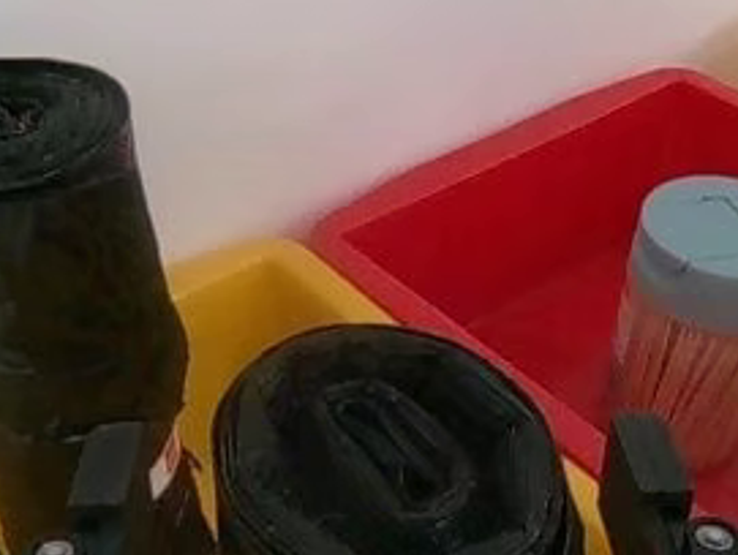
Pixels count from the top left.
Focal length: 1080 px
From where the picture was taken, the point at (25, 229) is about 17.2 centimeters away.
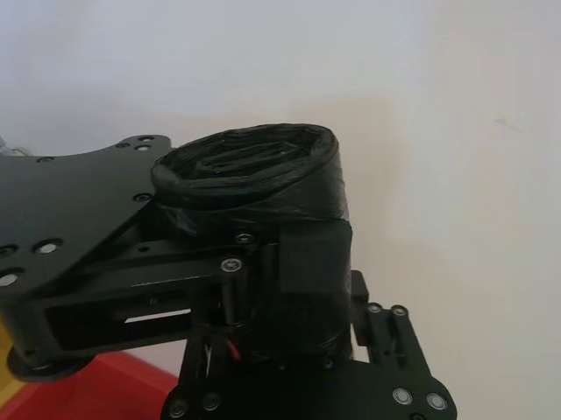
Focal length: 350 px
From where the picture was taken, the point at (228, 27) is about 19.6 centimeters away.
